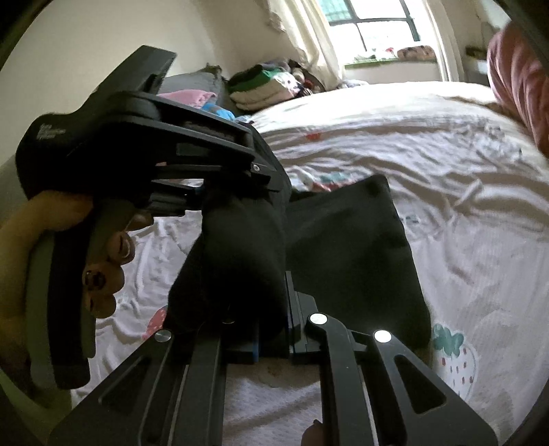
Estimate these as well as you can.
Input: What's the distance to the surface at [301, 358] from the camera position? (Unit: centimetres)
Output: 6.4 centimetres.
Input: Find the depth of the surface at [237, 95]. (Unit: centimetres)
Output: 155.7 centimetres.
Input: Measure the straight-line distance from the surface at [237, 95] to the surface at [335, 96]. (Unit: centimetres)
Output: 91.4 centimetres.
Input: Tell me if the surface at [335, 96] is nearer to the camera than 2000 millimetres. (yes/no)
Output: Yes.
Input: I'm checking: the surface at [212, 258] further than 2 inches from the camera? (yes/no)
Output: Yes.
